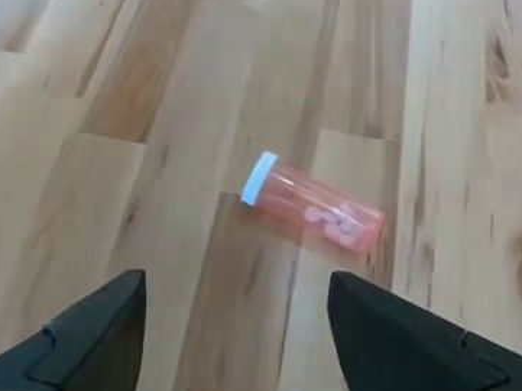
| the pink-orange bottle real width | 2.3 centimeters |
| direct distance the pink-orange bottle at pixel (x=282, y=191)–the white cap at pixel (x=266, y=160) | 1.8 centimeters |
| approx. length of the pink-orange bottle | 6.5 centimeters |
| the white cap z-depth | 21.5 centimeters |
